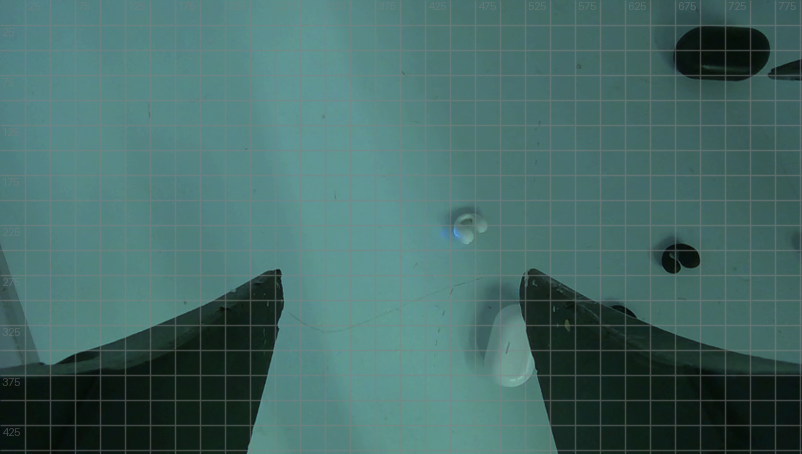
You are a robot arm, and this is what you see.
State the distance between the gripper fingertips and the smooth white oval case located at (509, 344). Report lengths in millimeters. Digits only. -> 206
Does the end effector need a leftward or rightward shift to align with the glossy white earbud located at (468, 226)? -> right
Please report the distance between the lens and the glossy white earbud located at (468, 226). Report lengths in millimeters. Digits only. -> 341
